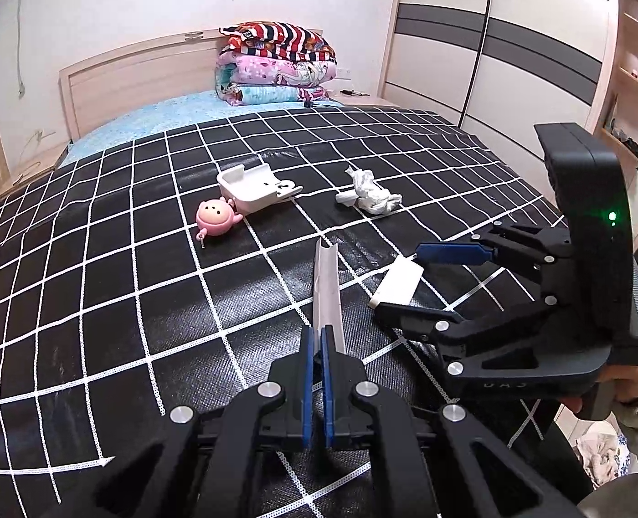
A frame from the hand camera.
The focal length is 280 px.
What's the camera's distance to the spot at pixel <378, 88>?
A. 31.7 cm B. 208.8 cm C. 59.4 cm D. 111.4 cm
B.
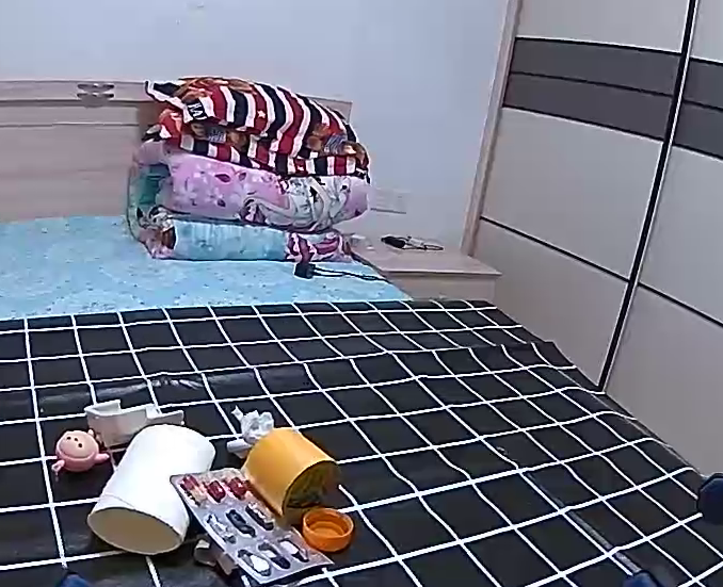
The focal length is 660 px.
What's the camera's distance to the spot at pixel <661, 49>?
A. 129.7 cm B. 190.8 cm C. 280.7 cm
B.
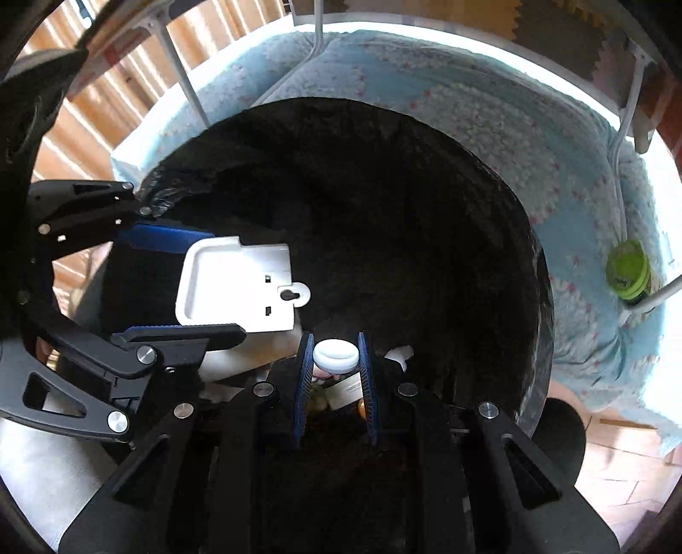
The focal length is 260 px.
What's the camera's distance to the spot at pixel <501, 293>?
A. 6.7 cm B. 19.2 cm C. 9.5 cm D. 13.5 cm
C.
